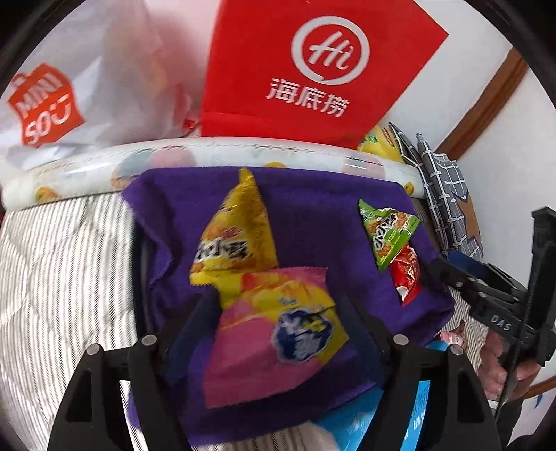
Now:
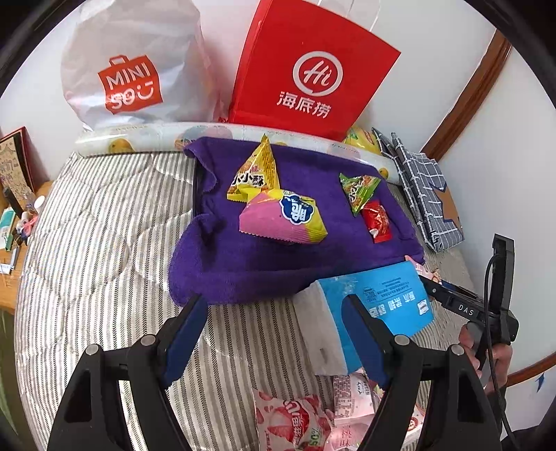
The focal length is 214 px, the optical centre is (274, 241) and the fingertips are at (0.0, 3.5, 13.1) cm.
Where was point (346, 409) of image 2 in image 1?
out of view
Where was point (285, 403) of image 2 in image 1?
out of view
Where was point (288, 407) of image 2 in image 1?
out of view
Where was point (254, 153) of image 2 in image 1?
[229, 204]
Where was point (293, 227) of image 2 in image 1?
[298, 368]
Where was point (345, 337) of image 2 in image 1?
out of view
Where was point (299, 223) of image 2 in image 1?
[308, 358]
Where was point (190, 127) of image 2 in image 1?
[129, 154]
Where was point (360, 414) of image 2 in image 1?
out of view
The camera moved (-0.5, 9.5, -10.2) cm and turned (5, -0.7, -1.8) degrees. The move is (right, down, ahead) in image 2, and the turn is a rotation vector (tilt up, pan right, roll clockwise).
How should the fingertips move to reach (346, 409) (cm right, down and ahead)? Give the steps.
In image 1: out of view, so can't triangulate
Estimated depth ≈ 14.5 cm
Right of the camera ≈ 6.7 cm
Down from the camera ≈ 15.8 cm
From the fingertips = (right, down, depth) - fingertips = (6.7, 15.8, 14.5) - (0.0, 3.5, 13.1) = (6.7, 12.3, 1.4) cm
Between the fingers? no
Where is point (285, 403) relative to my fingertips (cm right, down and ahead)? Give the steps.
In image 1: out of view, so can't triangulate
Estimated depth ≈ 13.8 cm
Right of the camera ≈ 0.9 cm
Down from the camera ≈ 13.3 cm
From the fingertips = (right, down, depth) - fingertips = (0.9, 13.3, 13.8) - (0.0, 3.5, 13.1) = (0.9, 9.8, 0.7) cm
Between the fingers? no
